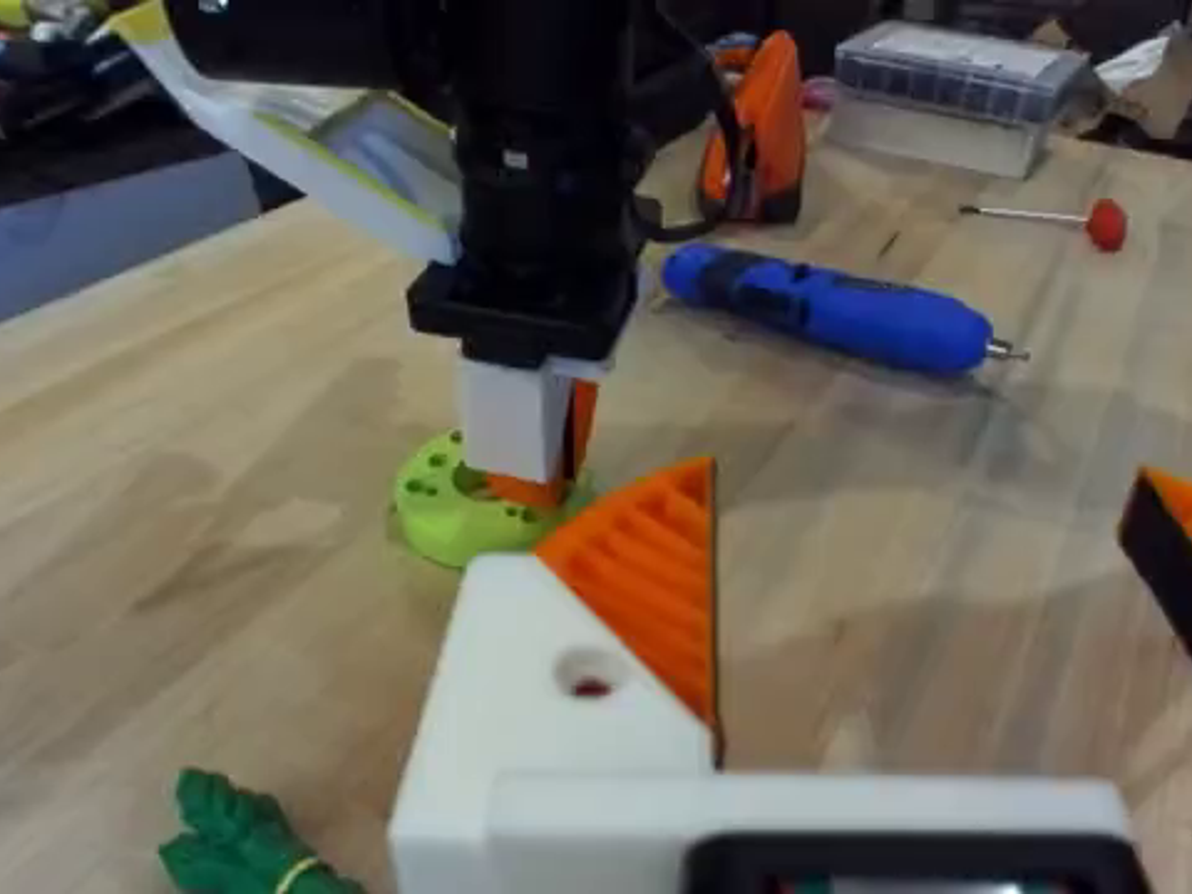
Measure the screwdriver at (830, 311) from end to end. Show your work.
Actual size ~ 21.6 cm
Opposite edges: (662, 275), (1009, 350)
Apparent size = sqrt((1009 - 662)**2 + (350 - 275)**2) = 355 px
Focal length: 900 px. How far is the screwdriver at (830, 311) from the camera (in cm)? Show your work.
Depth = focal length * actual size / apparent size = 900 * 21.6 / 355 = 54.8 cm
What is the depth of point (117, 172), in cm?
140.9
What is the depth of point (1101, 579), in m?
0.405
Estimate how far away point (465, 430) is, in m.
0.332
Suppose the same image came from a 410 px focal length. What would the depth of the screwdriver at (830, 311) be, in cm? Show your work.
Depth = focal length * actual size / apparent size = 410 * 21.6 / 355 = 24.9 cm
